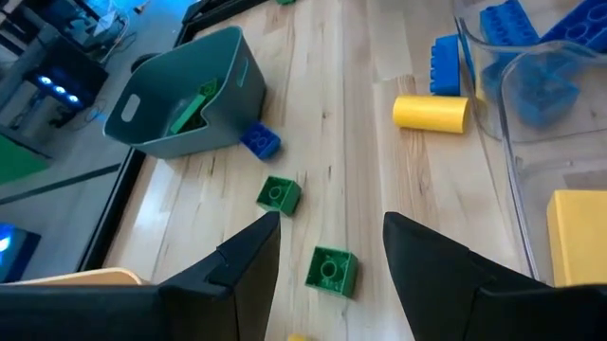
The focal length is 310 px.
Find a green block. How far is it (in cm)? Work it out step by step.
Pixel: (334, 264)
Endpoints: (310, 265), (355, 276)
Size in pixels = √((355 − 310)² + (276 − 265)²) = 46 px
Real size ≈ 3.6 cm
Depth = focal length × real size ÷ size in pixels = 310 × 3.6 ÷ 46 = 24.3 cm
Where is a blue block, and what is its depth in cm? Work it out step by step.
Pixel: (446, 52)
Endpoints: (431, 64), (458, 64)
Size in pixels = 458 − 431 = 27 px
Real size ≈ 2.4 cm
Depth = focal length × real size ÷ size in pixels = 310 × 2.4 ÷ 27 = 27.6 cm
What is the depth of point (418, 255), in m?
0.080
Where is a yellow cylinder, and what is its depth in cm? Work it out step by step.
Pixel: (431, 113)
Endpoints: (393, 109), (464, 115)
Size in pixels = √((464 − 393)² + (115 − 109)²) = 71 px
Real size ≈ 6.1 cm
Depth = focal length × real size ÷ size in pixels = 310 × 6.1 ÷ 71 = 26.6 cm
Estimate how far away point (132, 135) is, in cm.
42.6
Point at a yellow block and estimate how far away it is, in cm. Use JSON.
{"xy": [576, 214], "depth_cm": 17.9}
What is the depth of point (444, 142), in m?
0.275
